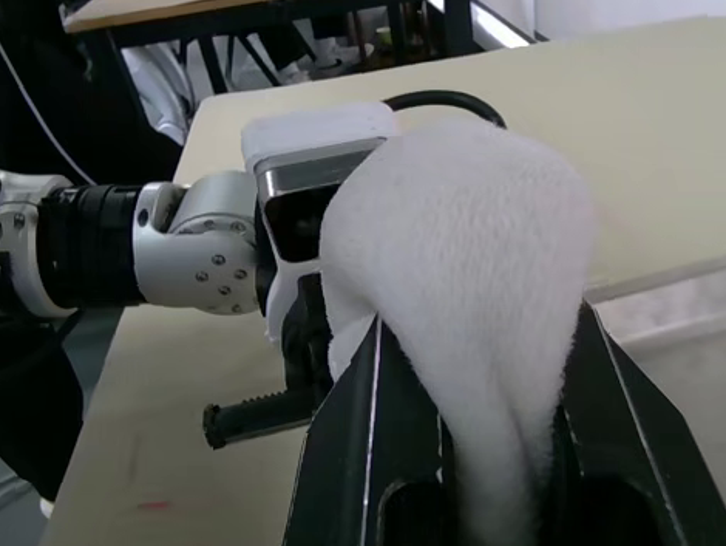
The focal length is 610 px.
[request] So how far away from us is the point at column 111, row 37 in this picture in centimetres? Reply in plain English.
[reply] Around 116.3 cm.
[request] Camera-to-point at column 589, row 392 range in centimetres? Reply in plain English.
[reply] That's 6.2 cm.
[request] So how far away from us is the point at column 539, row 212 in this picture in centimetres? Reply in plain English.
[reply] 6.8 cm or so.
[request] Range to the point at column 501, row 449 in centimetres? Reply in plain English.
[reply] Close to 6.0 cm.
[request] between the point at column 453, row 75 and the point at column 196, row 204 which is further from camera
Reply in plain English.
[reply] The point at column 453, row 75 is more distant.
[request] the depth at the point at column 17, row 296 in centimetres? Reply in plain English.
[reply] It's 28.6 cm away.
